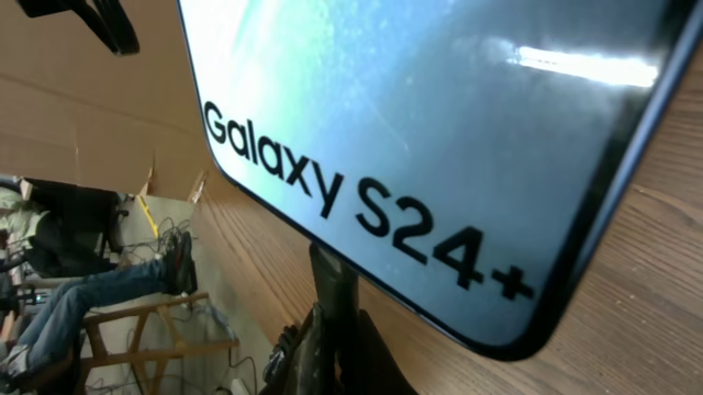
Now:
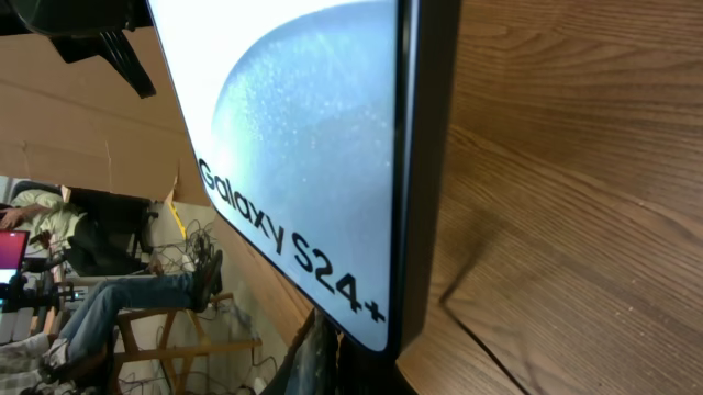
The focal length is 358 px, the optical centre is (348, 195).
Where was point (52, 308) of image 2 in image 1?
[10, 313]
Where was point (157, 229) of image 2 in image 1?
[127, 228]
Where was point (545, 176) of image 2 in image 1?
hidden
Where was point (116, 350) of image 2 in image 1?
[83, 355]
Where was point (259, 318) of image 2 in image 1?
[239, 317]
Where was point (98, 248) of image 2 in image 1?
[62, 248]
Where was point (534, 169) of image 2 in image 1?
hidden
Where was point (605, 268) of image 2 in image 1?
[606, 256]
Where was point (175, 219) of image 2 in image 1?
[146, 218]
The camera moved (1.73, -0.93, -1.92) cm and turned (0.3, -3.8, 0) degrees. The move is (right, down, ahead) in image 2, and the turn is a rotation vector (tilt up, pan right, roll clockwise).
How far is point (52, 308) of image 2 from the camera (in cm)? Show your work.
Same point in image 1: (10, 313)
Lens distortion: small
Corrected for the turn = (10, 313) rotated by (-0.3, 3.8, 0) degrees = (52, 308)
Disparity in x = 52 − 52 = 0 px, too small to triangulate
Depth by eye ≈ 194.0 cm
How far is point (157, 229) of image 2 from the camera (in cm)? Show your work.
Same point in image 1: (127, 228)
Lens distortion: small
Corrected for the turn = (127, 228) rotated by (-0.3, 3.8, 0) degrees = (158, 229)
Disparity in x = 158 − 157 = 1 px, too small to triangulate
Depth by eye ≈ 347.5 cm
